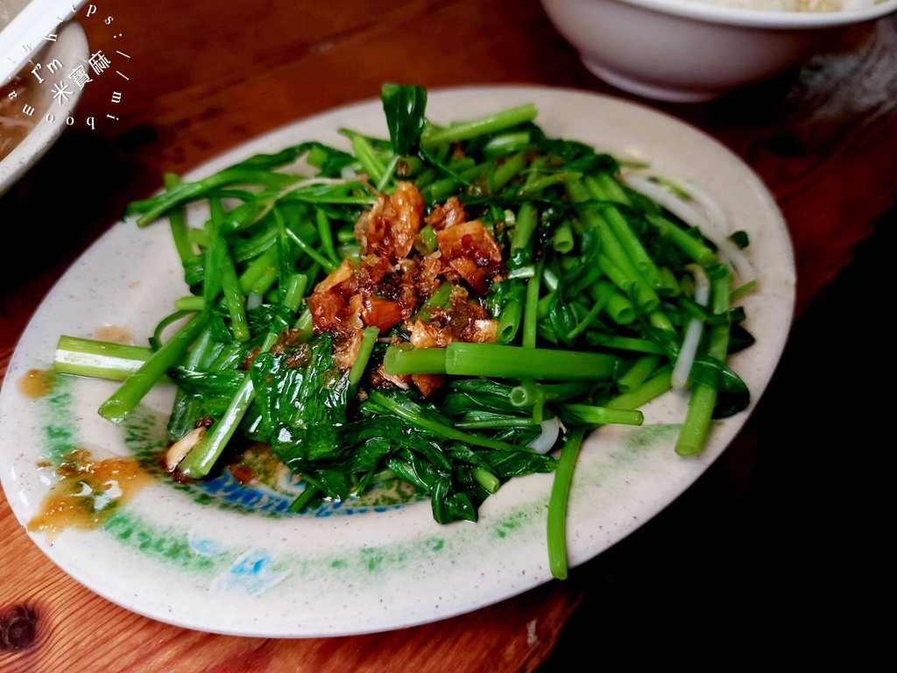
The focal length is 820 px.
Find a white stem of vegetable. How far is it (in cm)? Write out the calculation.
Pixel: (699, 221)
Opposite edges: (629, 175), (755, 273)
Size in pixels = sqrt((755 - 629)^2 + (273 - 175)^2) = 160 px
Real size ≈ 5.0 cm
Depth = focal length * real size / size in pixels = 820 * 5.0 / 160 = 25.6 cm
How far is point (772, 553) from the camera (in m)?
0.322
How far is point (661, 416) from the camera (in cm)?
21.3
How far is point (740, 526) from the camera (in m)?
0.325
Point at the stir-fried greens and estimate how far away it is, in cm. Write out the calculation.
Pixel: (433, 310)
Opposite edges: (61, 343), (750, 284)
Size in pixels = sqrt((750 - 61)^2 + (343 - 284)^2) = 692 px
Real size ≈ 19.3 cm
Depth = focal length * real size / size in pixels = 820 * 19.3 / 692 = 22.9 cm
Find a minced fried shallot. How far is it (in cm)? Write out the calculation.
Pixel: (411, 281)
Opposite edges: (315, 333), (486, 229)
Size in pixels = sqrt((486 - 315)^2 + (333 - 229)^2) = 200 px
Real size ≈ 5.6 cm
Depth = focal length * real size / size in pixels = 820 * 5.6 / 200 = 23.0 cm
